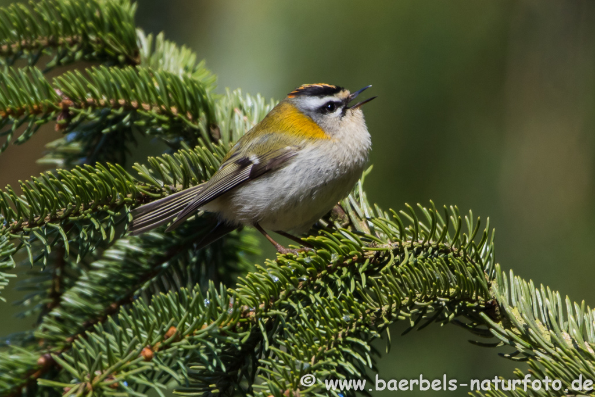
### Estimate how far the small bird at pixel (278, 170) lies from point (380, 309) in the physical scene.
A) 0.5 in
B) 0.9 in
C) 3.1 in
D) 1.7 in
C

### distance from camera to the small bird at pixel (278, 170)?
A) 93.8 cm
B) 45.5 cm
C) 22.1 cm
C

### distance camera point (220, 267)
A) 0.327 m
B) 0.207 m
B

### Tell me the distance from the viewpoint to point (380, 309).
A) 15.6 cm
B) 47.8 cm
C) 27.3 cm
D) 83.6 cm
A

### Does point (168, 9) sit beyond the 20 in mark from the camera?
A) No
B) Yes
A

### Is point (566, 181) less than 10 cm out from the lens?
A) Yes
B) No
B

